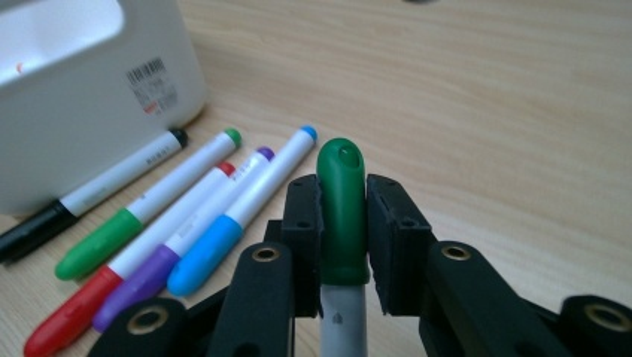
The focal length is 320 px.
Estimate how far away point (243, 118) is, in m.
0.263
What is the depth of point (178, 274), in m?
0.164
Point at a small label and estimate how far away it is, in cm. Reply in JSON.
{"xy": [152, 85], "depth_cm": 21.3}
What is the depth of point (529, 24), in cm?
31.9
